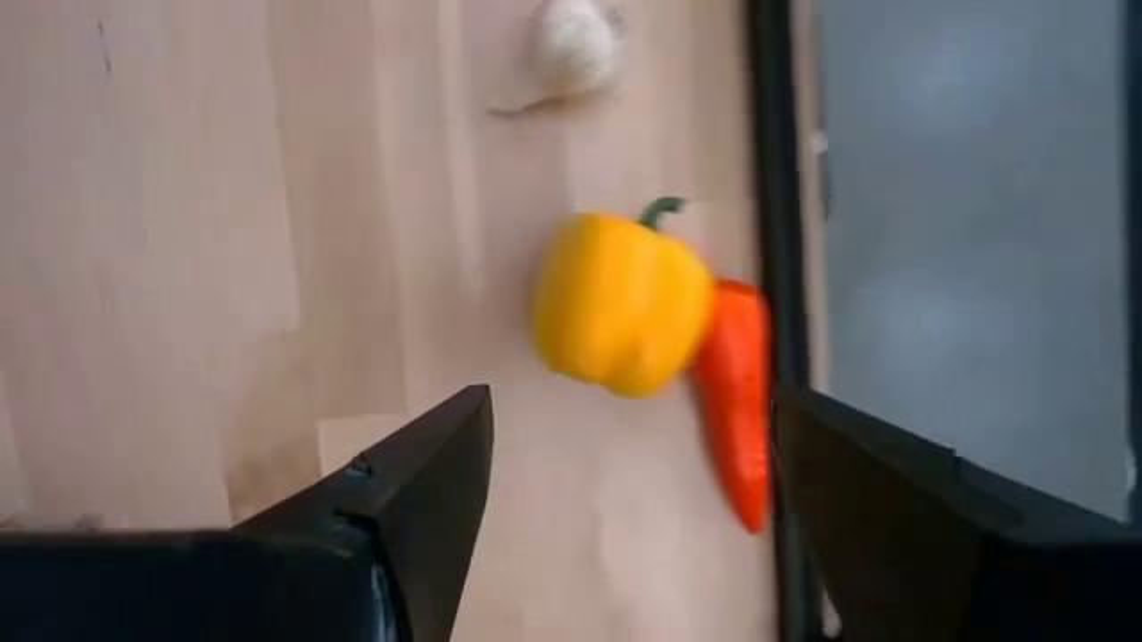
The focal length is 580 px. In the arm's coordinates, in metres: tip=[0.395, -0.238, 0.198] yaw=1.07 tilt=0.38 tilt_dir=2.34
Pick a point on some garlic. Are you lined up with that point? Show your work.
Garlic: pixel (577, 36)
Going straight down, the gripper lands at: (553, 367)
Error right in the image ≈ 0.009 m
Error up in the image ≈ 0.145 m
Image right, in the arm's axes = (cos(yaw), sin(yaw)) = (cos(1.07), sin(1.07)) = (0.480, 0.877)
Image up, in the arm's axes = (-sin(yaw), cos(yaw)) = (-0.877, 0.480)
Move = error right × image right + error up × image up = 0.009 × (0.480, 0.877) + 0.145 × (-0.877, 0.480) = (-0.123, 0.077) m
Goal = tip + move = (0.395, -0.238) + (-0.123, 0.077) = (0.272, -0.161) m
Distance to move = √((-0.123)² + 0.077²) = 0.145 m
Lined up (within 0.02 m)? 0.145 ≥ 0.02, so no
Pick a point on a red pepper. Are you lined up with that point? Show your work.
Red pepper: pixel (736, 375)
Going straight down, the gripper lands at: (553, 367)
Error right in the image ≈ 0.091 m
Error up in the image ≈ -0.005 m
Image right, in the arm's axes = (cos(yaw), sin(yaw)) = (cos(1.07), sin(1.07)) = (0.480, 0.877)
Image up, in the arm's axes = (-sin(yaw), cos(yaw)) = (-0.877, 0.480)
Move = error right × image right + error up × image up = 0.091 × (0.480, 0.877) + (-0.005) × (-0.877, 0.480) = (0.048, 0.077) m
Goal = tip + move = (0.395, -0.238) + (0.048, 0.077) = (0.443, -0.161) m
Distance to move = √(0.048² + 0.077²) = 0.091 m
Lined up (within 0.02 m)? 0.091 ≥ 0.02, so no
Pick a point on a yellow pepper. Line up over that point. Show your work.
Yellow pepper: pixel (625, 295)
Going straight down, the gripper lands at: (553, 367)
Error right in the image ≈ 0.027 m
Error up in the image ≈ 0.031 m
Image right, in the arm's axes = (cos(yaw), sin(yaw)) = (cos(1.07), sin(1.07)) = (0.480, 0.877)
Image up, in the arm's axes = (-sin(yaw), cos(yaw)) = (-0.877, 0.480)
Move = error right × image right + error up × image up = 0.027 × (0.480, 0.877) + 0.031 × (-0.877, 0.480) = (-0.014, 0.039) m
Goal = tip + move = (0.395, -0.238) + (-0.014, 0.039) = (0.381, -0.199) m
Distance to move = √((-0.014)² + 0.039²) = 0.041 m
Lined up before moving (within 0.02 m)? 0.041 ≥ 0.02, so no
